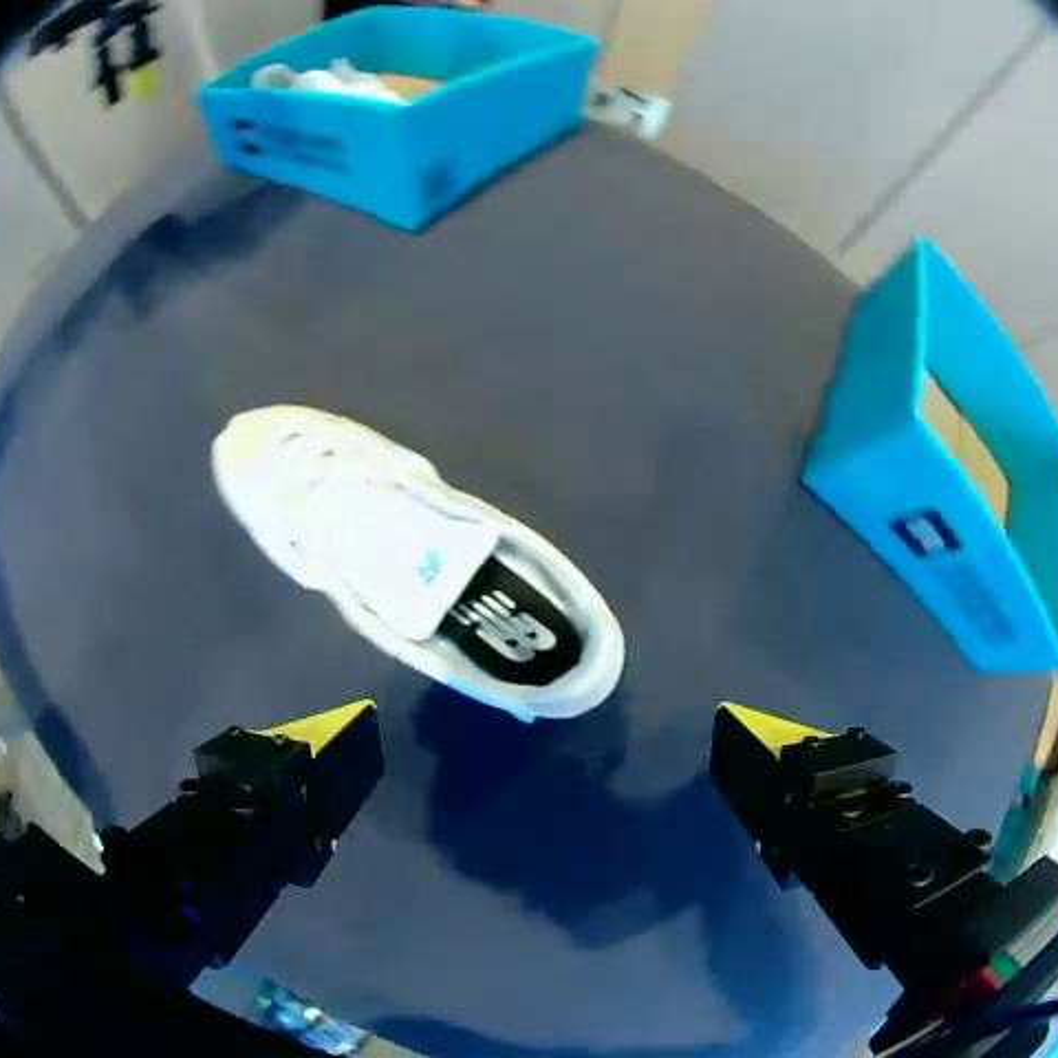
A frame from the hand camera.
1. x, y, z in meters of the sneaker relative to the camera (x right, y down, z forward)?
(-0.072, 0.007, 0.206)
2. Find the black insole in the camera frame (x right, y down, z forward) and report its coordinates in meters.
(-0.028, 0.047, 0.258)
